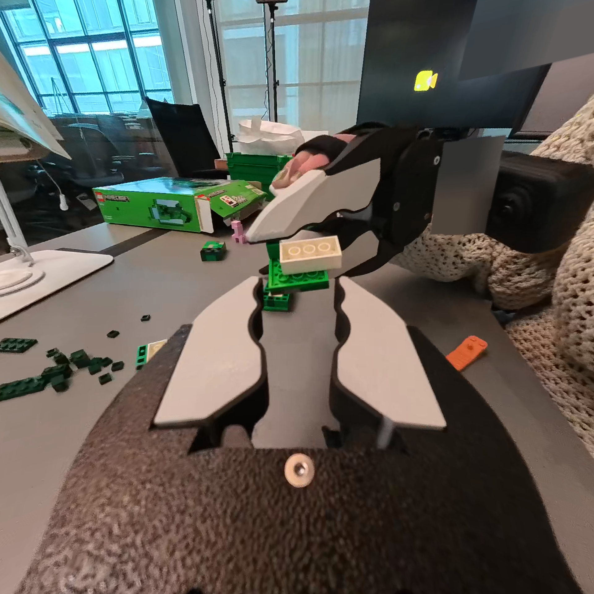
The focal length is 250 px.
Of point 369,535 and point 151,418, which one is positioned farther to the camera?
point 151,418

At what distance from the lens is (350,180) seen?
14.6cm

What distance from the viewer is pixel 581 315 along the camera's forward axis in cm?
18.0

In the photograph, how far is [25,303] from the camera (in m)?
0.299

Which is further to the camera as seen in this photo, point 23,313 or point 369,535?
point 23,313

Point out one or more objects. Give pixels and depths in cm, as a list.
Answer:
- flat green plate (299, 279): 13.4 cm
- white brick (310, 254): 13.3 cm
- grey table (161, 282): 35.2 cm
- green box (154, 205): 52.3 cm

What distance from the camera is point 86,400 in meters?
0.195

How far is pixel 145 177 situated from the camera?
10.884 ft

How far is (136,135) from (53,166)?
114.5 centimetres

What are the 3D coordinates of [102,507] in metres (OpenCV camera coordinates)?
(-0.037, 0.040, 0.047)

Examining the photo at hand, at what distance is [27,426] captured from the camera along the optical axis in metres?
0.177

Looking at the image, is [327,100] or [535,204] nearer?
[535,204]

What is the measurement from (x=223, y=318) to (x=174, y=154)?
1529mm

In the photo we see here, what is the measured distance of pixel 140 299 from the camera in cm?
31.8

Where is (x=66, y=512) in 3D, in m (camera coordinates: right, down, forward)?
(-0.043, 0.040, 0.047)

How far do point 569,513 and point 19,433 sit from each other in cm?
34.4

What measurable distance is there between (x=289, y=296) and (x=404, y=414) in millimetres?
234

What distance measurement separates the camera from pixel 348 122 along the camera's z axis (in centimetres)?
363.6
